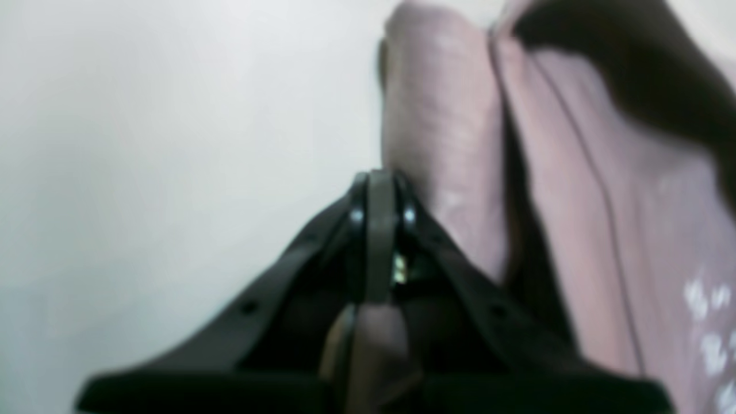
Relative to the camera, the spot at pixel (496, 353) sits at a depth of 5.4 cm.
Measured in 3D, the distance from the spot at pixel (200, 340) to the spot at pixel (505, 317) is 5.7 cm.
In camera coordinates, the spot at pixel (449, 313) has a depth of 7.1 cm.
From where the picture was taken, the spot at pixel (505, 317) is about 6.3 cm away.
The spot at pixel (263, 302) sits 6.4 cm from the camera.
